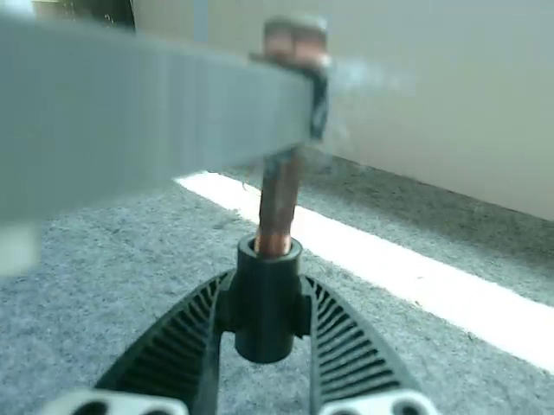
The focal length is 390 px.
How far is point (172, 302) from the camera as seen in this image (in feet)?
0.946

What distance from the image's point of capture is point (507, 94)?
389mm

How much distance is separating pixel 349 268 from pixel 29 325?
238 mm

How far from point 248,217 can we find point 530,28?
0.317 metres

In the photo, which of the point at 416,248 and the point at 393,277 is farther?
the point at 416,248

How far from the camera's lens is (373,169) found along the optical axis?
0.502m

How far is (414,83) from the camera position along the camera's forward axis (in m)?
0.439

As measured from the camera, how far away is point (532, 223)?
403 millimetres

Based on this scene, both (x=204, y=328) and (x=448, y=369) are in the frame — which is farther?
(x=448, y=369)

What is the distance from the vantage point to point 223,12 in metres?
0.558

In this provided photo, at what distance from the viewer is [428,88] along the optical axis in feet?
1.418

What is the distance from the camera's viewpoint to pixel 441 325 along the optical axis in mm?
280

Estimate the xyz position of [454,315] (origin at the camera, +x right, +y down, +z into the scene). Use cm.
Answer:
(12.3, 7.9, 28.9)

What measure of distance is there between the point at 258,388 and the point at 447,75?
0.360m

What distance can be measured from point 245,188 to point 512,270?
0.902ft

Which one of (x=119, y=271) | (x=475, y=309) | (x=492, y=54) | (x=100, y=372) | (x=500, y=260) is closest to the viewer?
(x=100, y=372)

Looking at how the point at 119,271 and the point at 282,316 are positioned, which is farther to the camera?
the point at 119,271

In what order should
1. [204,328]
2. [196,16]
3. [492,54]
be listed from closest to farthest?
[204,328]
[492,54]
[196,16]

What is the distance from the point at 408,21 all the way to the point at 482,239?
23.9 cm

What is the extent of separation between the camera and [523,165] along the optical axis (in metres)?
0.406

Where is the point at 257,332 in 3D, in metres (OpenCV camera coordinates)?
(-0.009, 0.038, 0.118)

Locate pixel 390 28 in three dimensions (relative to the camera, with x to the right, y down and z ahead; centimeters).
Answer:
(11.4, -19.7, 43.0)

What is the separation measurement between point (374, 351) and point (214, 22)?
58.6cm
